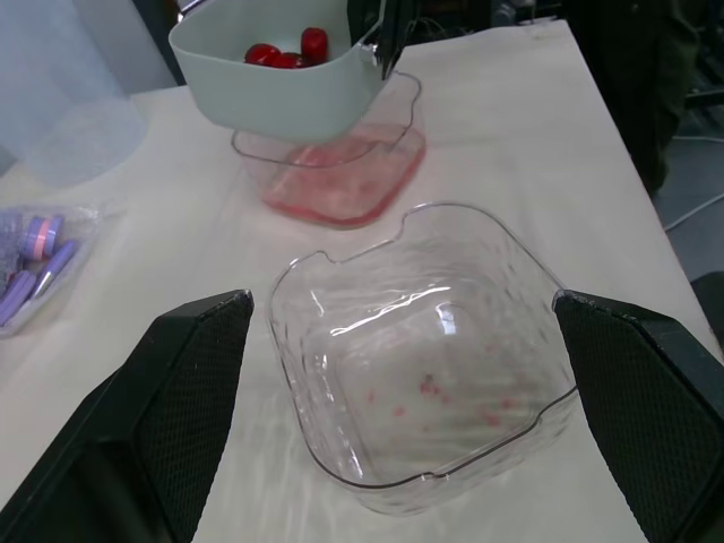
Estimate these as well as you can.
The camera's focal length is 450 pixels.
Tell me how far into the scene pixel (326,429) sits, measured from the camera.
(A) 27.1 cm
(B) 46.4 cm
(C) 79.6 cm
A

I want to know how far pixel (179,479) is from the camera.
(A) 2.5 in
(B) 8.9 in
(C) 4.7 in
A

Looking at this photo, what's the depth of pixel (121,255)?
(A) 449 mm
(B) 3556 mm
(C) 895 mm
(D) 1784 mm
A

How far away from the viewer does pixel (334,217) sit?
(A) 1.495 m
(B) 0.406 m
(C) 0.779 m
B

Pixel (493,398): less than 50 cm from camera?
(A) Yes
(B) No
A

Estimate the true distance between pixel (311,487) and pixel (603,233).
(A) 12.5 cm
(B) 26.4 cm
B

